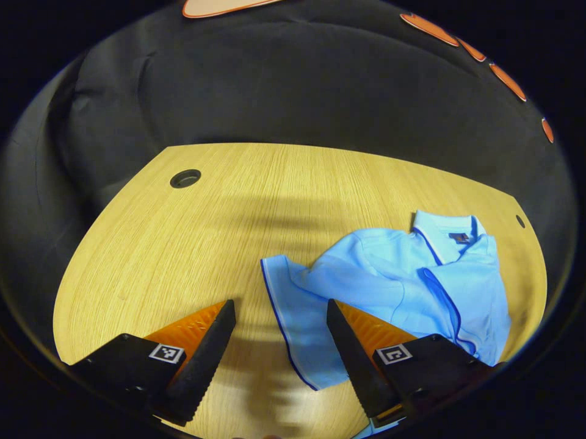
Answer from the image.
**Question:** What's the range from the camera to the light blue polo shirt at pixel column 397, row 280?
**Answer:** I'd say 17.0 cm.

**Question:** What's the range from the camera to the wooden table at pixel column 165, row 244?
**Answer:** I'd say 20.9 cm.

**Question:** What's the range from the camera to point column 420, row 243?
**Answer:** I'd say 21.3 cm.

**Question:** What's the range from the camera to point column 408, row 320?
**Answer:** I'd say 14.0 cm.

**Question:** What's the range from the camera to point column 256, row 279?
**Answer:** I'd say 19.0 cm.

**Question:** What's the range from the camera to point column 259, row 146?
**Answer:** I'd say 38.9 cm.

**Question:** i need the depth for point column 159, row 250
**Answer:** The camera is 20.2 cm from point column 159, row 250.

